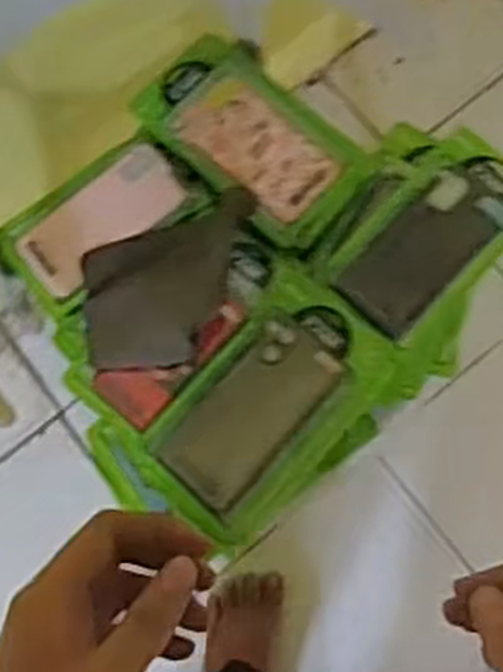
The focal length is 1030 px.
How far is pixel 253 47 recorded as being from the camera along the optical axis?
977 mm

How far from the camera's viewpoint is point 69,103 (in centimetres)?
108.7

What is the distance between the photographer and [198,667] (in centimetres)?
130.5

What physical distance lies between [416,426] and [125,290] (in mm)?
554

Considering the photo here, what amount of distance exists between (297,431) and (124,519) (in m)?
0.43

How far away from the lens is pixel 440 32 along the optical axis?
4.922 ft

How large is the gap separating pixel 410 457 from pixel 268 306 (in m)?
0.52

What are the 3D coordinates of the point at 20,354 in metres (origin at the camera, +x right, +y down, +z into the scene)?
(-0.311, 0.022, 1.406)

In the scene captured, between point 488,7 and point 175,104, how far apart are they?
75.1 cm

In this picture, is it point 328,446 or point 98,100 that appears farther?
point 98,100

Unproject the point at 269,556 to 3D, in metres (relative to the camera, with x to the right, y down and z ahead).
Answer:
(0.024, 0.274, 1.345)

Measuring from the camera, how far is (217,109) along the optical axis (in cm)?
94.5

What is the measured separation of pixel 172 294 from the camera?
91.7 cm

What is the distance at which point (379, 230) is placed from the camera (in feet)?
3.07

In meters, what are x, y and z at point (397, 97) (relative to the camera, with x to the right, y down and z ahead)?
(0.217, -0.354, 1.491)

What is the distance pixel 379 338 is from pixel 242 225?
0.16 metres

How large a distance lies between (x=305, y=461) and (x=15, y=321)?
0.66 meters

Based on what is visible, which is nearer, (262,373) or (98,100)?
(262,373)

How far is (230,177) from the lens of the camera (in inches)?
36.29

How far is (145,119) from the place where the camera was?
0.96m
